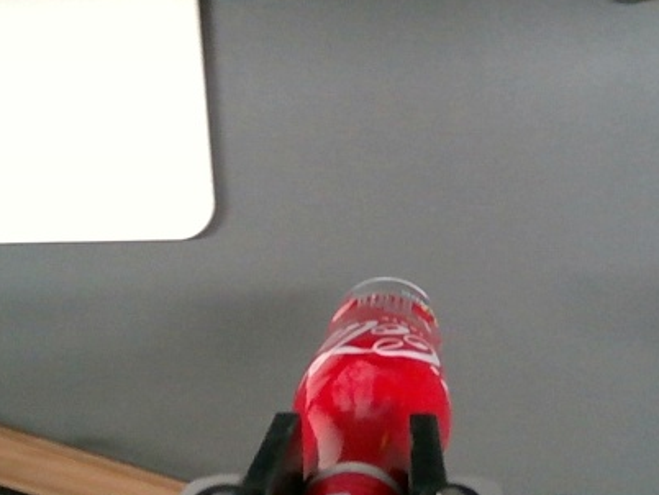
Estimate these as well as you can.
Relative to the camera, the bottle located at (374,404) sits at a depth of 165 millimetres.
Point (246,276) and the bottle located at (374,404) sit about 427 millimetres from each other.
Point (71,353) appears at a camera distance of 621 millimetres.
